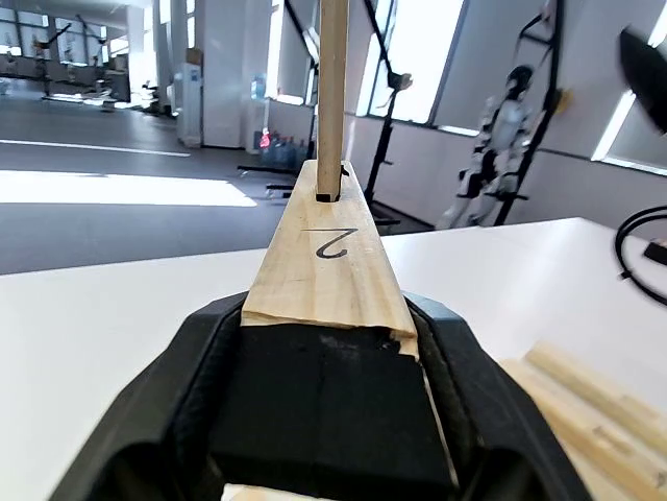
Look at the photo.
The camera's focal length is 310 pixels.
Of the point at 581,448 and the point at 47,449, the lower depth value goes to the point at 47,449.
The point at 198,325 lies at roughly 2.7 inches from the camera.
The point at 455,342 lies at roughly 2.6 inches from the camera.
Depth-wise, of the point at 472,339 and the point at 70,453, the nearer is the point at 472,339.
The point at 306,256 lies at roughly 3.9 inches from the camera.
